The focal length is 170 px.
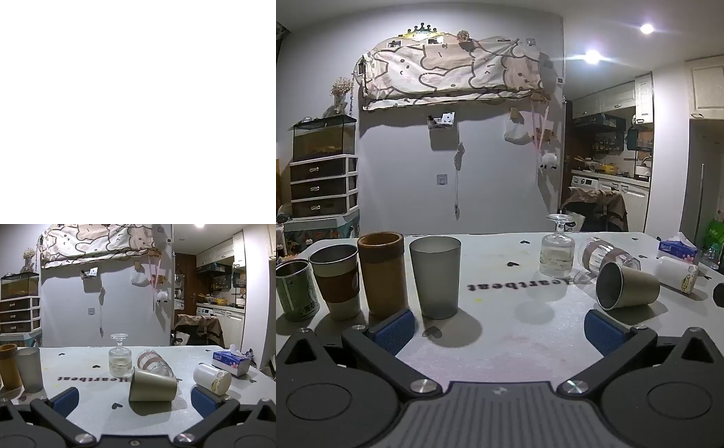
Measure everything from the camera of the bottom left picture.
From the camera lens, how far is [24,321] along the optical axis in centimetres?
112.8

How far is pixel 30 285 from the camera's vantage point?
1.139 m

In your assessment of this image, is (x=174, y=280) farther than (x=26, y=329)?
Yes

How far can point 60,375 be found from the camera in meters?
0.509

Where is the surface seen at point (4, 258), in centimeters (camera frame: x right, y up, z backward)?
(-128.2, 77.5, -118.0)

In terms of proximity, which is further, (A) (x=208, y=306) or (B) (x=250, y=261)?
(A) (x=208, y=306)

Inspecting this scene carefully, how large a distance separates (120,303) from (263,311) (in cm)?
146.5

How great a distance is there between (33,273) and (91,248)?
1.663ft

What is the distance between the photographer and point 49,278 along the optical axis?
4.195 ft

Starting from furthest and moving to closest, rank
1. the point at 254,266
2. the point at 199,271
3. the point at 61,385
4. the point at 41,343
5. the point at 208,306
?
the point at 199,271, the point at 208,306, the point at 254,266, the point at 41,343, the point at 61,385

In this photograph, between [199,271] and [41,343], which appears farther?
[199,271]

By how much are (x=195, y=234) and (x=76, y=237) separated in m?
1.761

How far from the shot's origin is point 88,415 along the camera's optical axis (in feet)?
1.077

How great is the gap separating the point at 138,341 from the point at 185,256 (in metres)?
2.717

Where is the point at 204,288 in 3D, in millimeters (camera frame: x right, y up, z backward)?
(1396, 1016, -3420)

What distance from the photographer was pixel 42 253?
116.1 cm

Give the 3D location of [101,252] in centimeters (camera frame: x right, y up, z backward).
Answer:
(-28.1, 65.8, -123.4)

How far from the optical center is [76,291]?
1.327 meters

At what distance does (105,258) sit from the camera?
4.107ft

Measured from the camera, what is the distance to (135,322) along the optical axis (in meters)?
1.413

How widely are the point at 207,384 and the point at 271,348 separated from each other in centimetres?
165.4

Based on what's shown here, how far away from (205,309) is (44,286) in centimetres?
258.1

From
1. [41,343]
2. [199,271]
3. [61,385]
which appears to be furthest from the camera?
[199,271]
